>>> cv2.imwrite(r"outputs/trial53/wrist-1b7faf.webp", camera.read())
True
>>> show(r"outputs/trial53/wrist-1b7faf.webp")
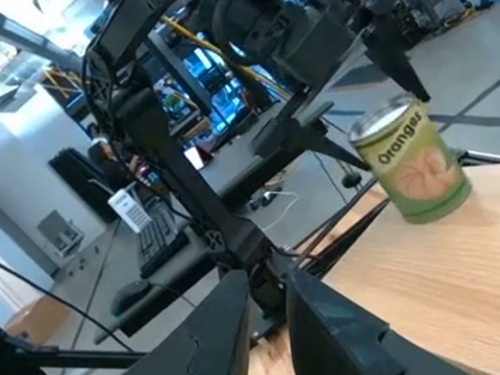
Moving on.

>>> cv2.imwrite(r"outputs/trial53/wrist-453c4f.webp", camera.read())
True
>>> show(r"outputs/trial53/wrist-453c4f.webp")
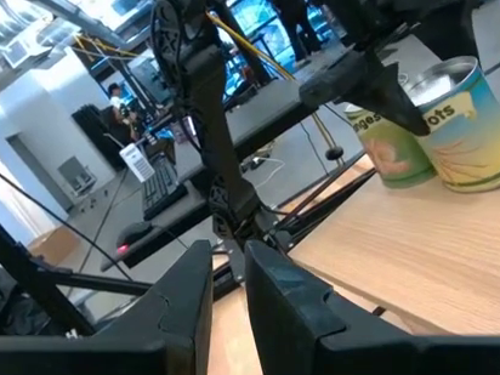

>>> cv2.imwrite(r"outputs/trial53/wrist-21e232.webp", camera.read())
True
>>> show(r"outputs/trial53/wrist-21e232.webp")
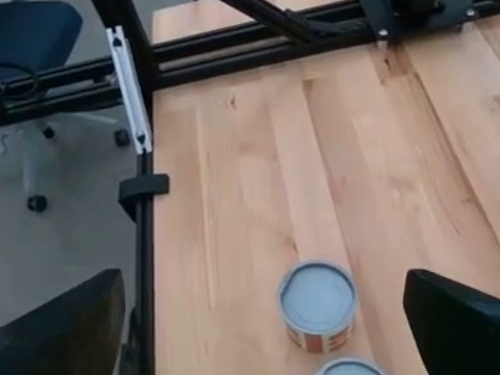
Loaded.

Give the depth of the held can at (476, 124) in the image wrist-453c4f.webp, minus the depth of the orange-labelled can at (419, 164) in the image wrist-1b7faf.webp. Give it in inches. -3.5 inches
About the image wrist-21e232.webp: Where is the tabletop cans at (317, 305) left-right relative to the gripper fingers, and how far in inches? right by 2.4 inches
